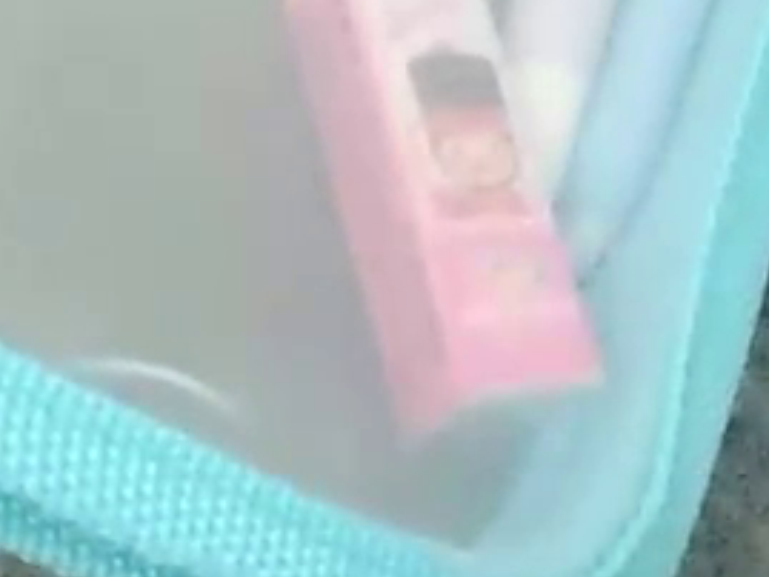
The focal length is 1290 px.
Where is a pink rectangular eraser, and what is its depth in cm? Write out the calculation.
Position in the image: (475, 304)
Edge pixels: (328, 164), (503, 112)
Size in the image = sqrt((503 - 328)**2 + (164 - 112)**2) = 183 px
Actual size ~ 2.3 cm
Distance = focal length * actual size / size in the image = 1290 * 2.3 / 183 = 16.2 cm
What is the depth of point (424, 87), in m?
0.16
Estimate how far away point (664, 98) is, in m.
0.16
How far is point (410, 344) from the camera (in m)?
0.16
